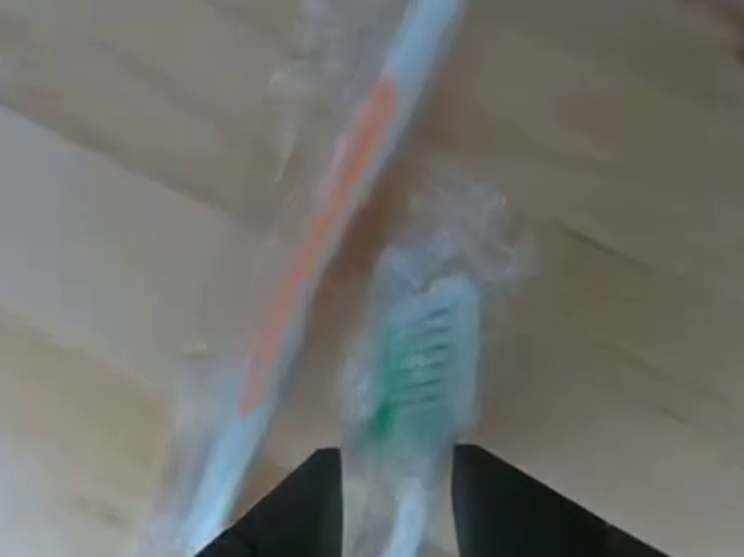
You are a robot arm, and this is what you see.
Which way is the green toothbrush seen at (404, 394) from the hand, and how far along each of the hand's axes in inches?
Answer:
right by 0.0 inches, up by 0.4 inches, forward by 0.2 inches
